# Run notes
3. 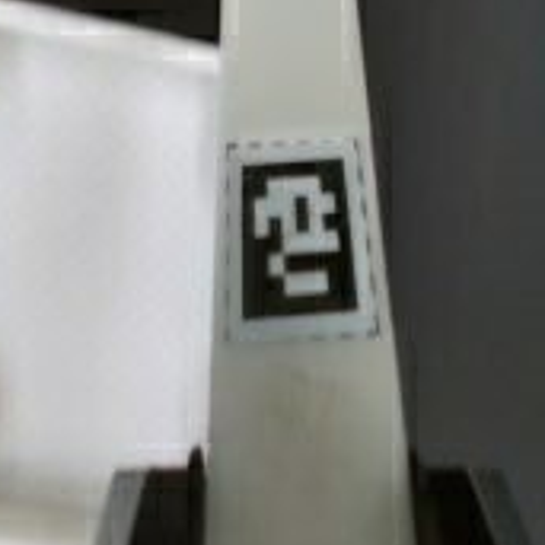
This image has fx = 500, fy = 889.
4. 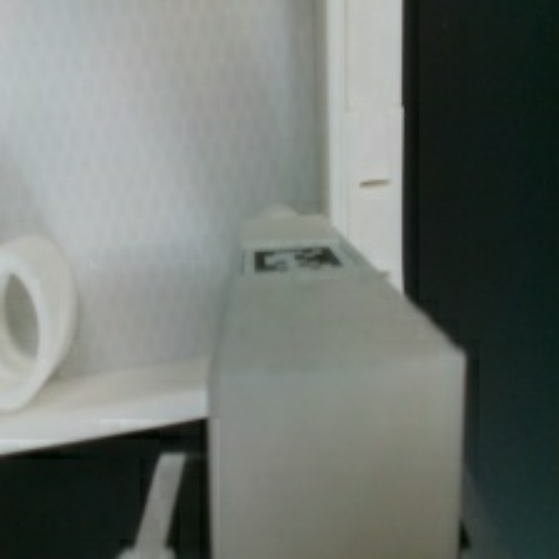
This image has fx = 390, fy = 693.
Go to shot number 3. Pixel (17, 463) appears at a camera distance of 26.6 cm.
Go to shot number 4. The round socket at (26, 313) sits 16.7 cm from the camera.
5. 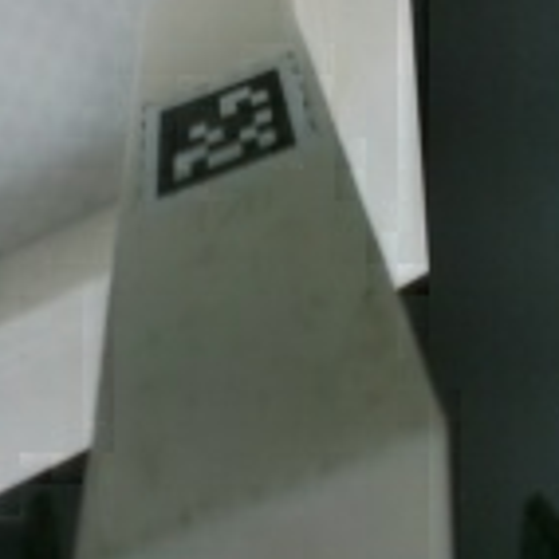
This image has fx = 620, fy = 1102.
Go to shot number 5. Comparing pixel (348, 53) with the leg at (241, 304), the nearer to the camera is the leg at (241, 304).
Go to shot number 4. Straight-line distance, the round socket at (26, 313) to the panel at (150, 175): 6.2 cm.
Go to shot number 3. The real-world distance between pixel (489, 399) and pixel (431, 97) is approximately 10.1 cm.
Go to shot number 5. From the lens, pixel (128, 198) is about 8.9 cm away.
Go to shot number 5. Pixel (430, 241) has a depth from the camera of 20.7 cm.
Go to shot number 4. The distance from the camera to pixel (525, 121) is 17.9 cm.
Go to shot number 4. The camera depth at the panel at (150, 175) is 16.6 cm.
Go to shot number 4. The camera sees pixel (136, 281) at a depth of 17.0 cm.
